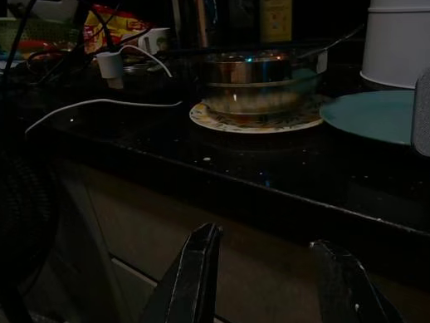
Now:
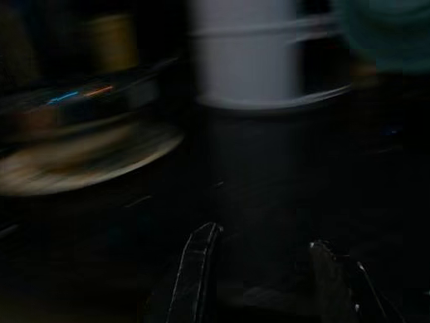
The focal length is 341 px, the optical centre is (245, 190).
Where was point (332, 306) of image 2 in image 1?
on the gripper
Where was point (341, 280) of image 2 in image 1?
on the gripper
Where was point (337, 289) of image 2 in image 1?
on the gripper
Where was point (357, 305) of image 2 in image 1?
on the gripper
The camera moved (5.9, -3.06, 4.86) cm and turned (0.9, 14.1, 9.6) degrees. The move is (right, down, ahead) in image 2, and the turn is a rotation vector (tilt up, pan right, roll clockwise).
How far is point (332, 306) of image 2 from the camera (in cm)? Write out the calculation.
In image 1: it moves with the camera, so can't triangulate
Depth ≈ 8.4 cm
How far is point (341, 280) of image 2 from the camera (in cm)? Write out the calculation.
In image 1: it moves with the camera, so can't triangulate
Depth ≈ 8.2 cm
